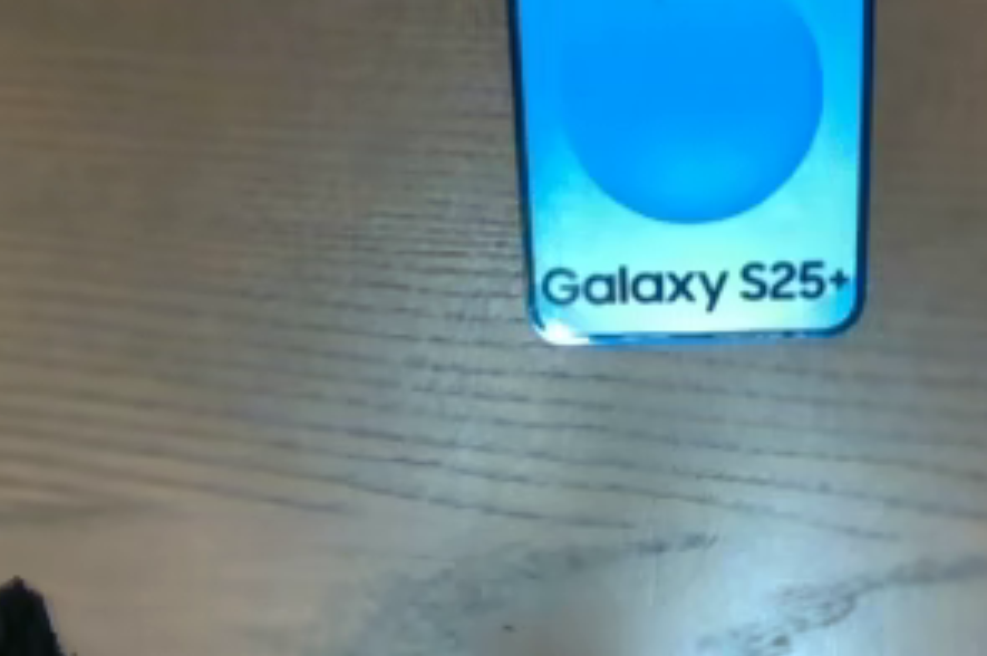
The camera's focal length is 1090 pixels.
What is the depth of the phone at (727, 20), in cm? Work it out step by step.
Real span ≈ 7.5 cm
Edges: (513, 20), (871, 20)
Span in the image = 871 - 513 = 358 px
Distance from the camera = focal length × real span / span in the image = 1090 × 7.5 / 358 = 22.8 cm
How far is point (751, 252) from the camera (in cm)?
24.2
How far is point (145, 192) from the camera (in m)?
0.255
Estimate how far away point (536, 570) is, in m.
0.278
